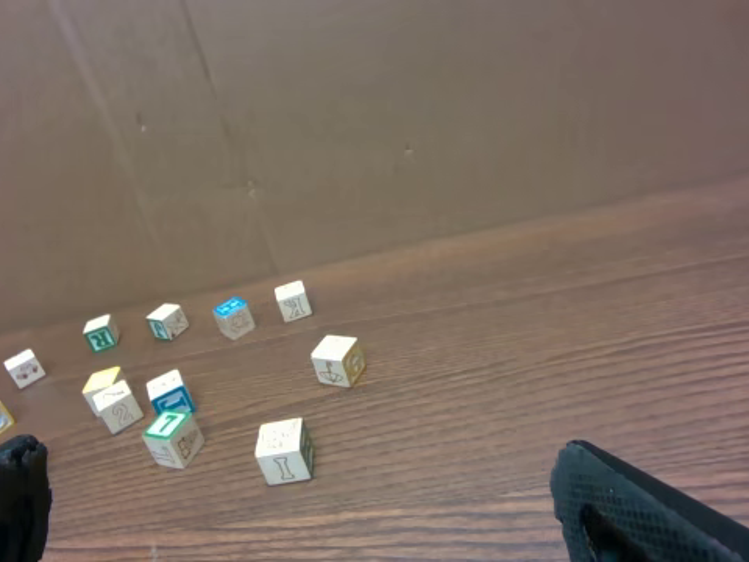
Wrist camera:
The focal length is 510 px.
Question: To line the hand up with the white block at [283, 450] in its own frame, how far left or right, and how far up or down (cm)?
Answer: 2.0 cm left / 16.5 cm down

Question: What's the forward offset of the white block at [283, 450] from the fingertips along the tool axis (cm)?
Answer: ~17.9 cm

